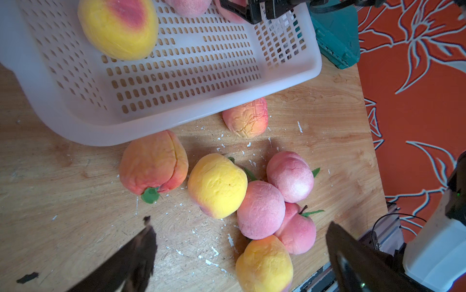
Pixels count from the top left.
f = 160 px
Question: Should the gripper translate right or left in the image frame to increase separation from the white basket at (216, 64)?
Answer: right

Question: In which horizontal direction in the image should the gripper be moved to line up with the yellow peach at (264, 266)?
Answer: right

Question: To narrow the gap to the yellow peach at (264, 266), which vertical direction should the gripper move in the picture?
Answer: down

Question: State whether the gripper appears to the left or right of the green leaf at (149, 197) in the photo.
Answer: right

